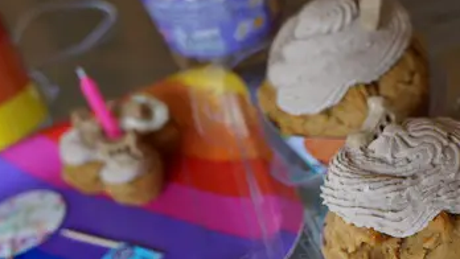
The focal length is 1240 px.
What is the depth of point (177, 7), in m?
0.52
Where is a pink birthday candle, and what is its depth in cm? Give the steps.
Location: (98, 105)
Opposite edges: (77, 68), (116, 138)
Apparent span = √((116 - 77)² + (138 - 68)²) = 80 px
Physical span ≈ 3.2 cm
Distance = focal length × physical span / apparent span = 1240 × 3.2 / 80 = 49.6 cm
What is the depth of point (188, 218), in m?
0.50
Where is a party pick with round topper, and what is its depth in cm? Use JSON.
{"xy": [15, 231], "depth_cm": 51.4}
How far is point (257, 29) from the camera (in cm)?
54.1
